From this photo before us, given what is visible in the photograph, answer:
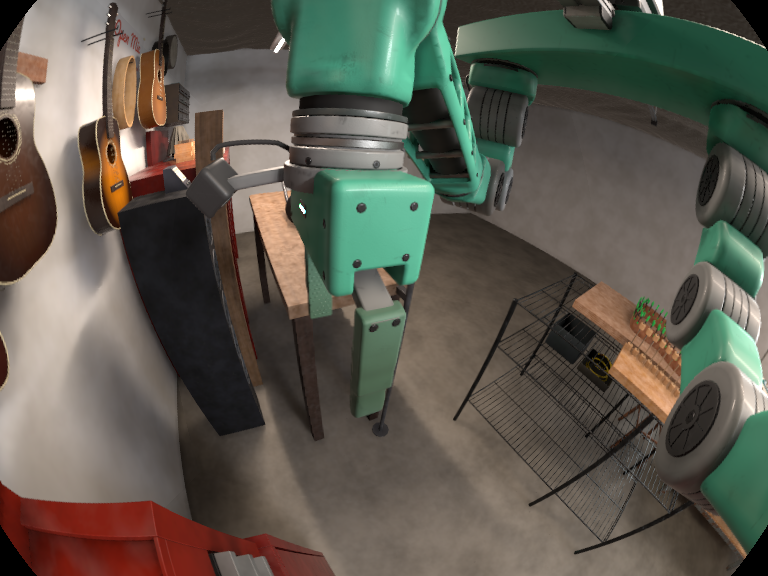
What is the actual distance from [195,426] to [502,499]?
1.828m

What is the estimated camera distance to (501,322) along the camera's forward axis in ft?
8.117

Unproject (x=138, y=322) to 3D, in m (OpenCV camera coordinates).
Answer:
(-1.335, 0.188, 1.045)

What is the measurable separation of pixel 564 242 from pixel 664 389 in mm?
4246

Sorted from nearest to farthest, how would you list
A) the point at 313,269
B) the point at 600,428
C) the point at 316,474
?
the point at 313,269, the point at 316,474, the point at 600,428

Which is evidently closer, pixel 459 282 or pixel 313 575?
pixel 313 575

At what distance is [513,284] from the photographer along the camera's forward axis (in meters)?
3.170

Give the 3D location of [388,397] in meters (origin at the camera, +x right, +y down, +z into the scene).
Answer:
(0.022, 0.531, 1.246)

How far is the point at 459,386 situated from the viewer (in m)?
1.786

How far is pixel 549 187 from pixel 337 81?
5238mm

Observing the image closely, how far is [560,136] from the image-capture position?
3.521 metres

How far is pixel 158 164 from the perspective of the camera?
129.9 cm

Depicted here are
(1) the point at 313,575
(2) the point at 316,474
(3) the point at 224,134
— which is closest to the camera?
(1) the point at 313,575

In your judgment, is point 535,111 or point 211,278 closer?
point 211,278

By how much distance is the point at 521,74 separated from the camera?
349 millimetres

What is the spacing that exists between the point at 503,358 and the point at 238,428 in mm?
2003

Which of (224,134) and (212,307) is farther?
(224,134)

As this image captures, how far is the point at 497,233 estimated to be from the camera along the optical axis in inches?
190.93

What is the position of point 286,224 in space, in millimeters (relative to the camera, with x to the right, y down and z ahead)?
(-514, -335, 1346)

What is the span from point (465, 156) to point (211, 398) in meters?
1.403

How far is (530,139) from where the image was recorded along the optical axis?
4056 mm

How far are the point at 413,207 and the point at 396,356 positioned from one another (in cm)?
8.0

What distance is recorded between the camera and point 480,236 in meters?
4.531
